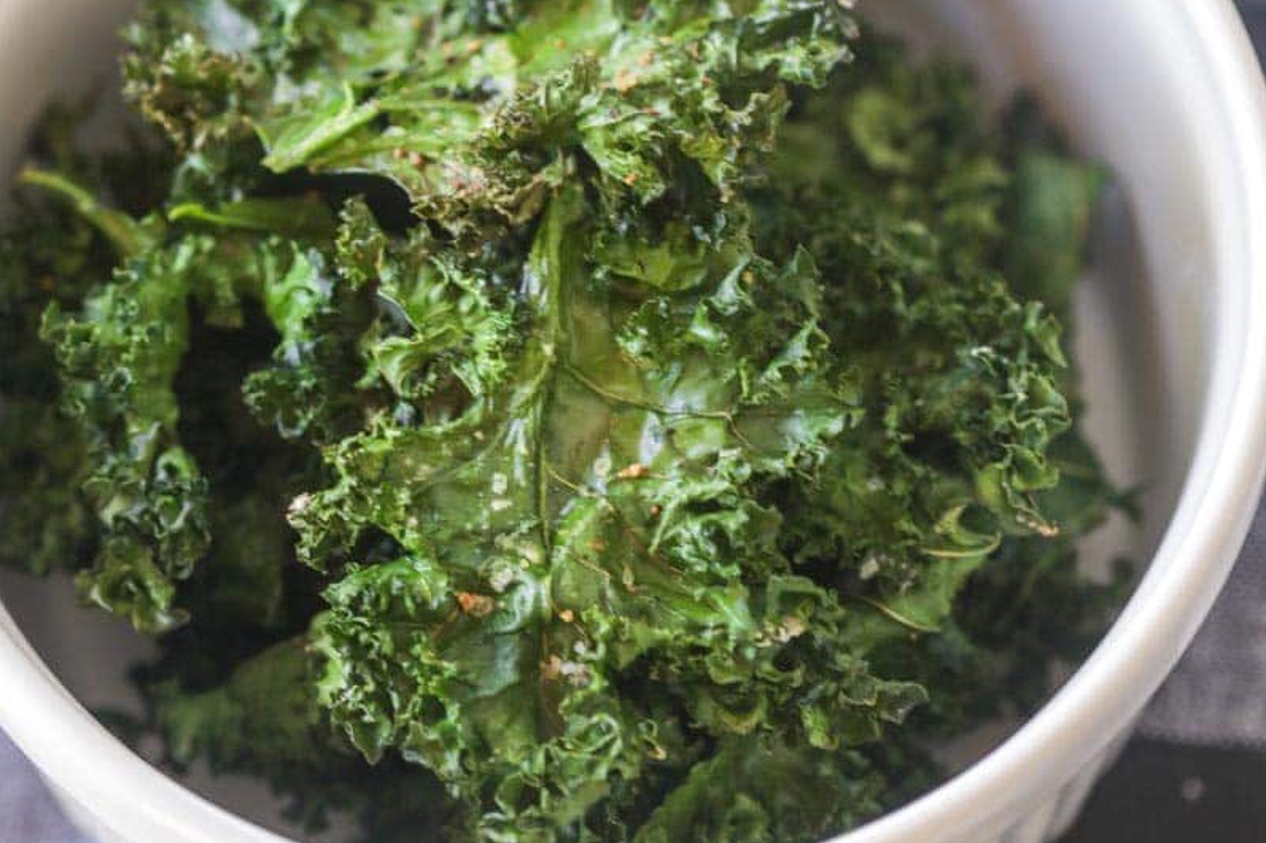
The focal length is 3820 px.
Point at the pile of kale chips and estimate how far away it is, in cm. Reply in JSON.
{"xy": [557, 363], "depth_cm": 26.2}
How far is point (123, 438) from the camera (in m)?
0.273
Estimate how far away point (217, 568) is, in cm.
27.7
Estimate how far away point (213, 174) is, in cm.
27.7
